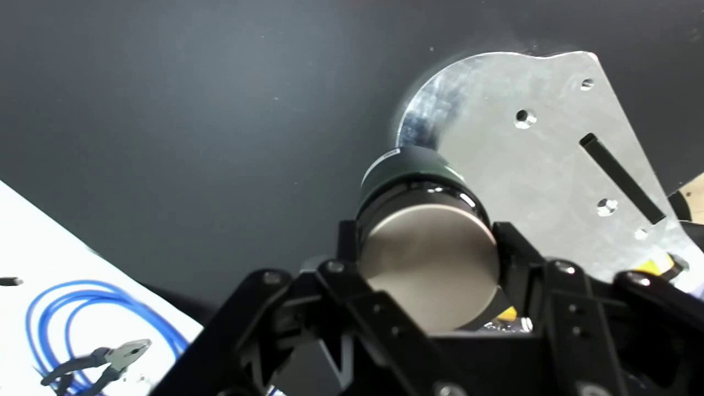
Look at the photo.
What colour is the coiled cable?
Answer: The coiled cable is blue.
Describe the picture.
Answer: A black gripper holds a cylindrical object over a dark surface, with a metal plate, a coiled cable and pliers nearby.
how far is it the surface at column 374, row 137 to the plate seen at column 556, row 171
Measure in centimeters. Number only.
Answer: 14.6
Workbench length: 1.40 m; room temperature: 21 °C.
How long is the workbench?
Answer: The workbench is 1.40 m long.
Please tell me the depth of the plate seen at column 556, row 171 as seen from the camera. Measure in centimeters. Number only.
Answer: 31.5
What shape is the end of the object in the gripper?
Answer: It is round.
